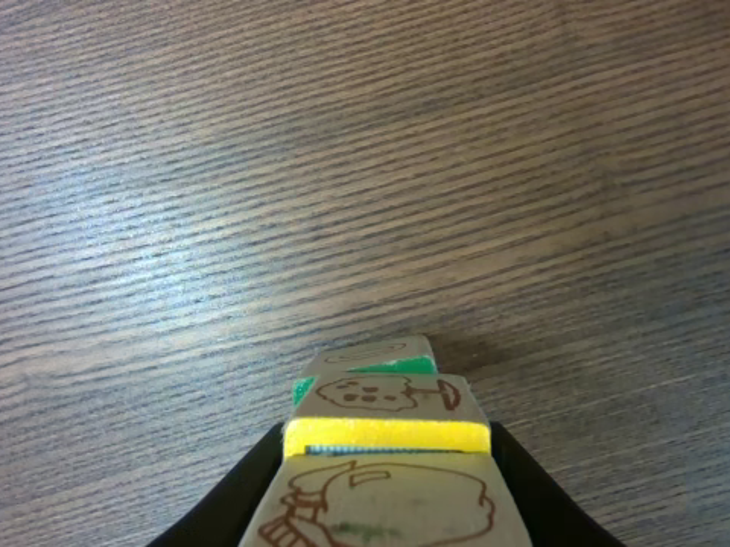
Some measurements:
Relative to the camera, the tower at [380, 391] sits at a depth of 3.3 inches.
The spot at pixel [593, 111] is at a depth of 4.9 inches.
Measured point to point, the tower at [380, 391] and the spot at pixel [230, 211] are 2.9 inches apart.
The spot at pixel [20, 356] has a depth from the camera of 5.5 inches.
